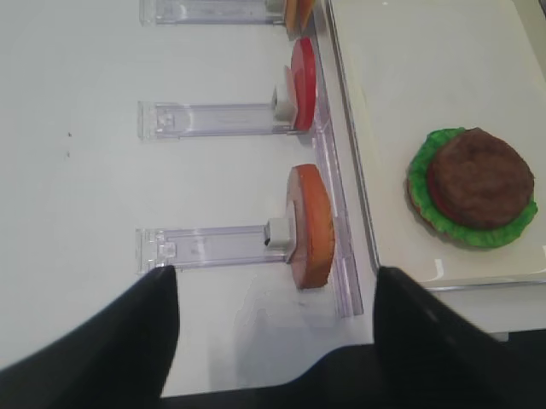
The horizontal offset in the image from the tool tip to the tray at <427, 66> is 17.0 centimeters right.
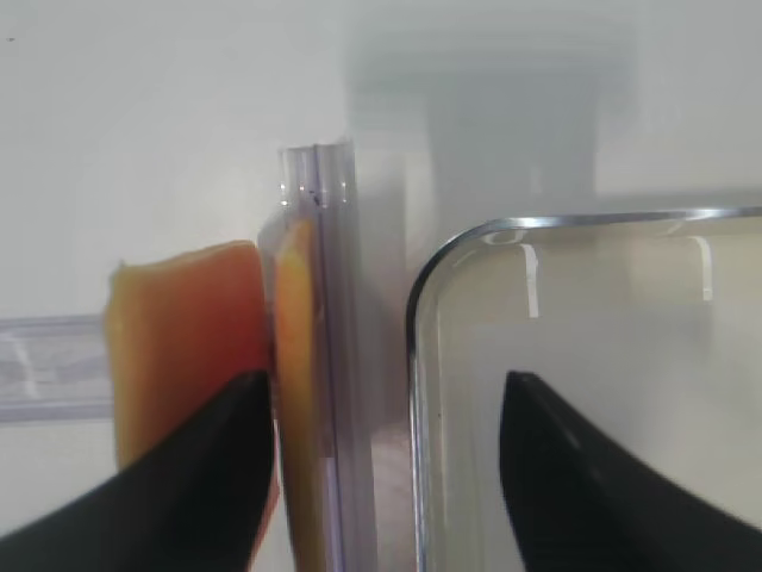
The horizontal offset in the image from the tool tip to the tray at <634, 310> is 8.0 centimeters right.
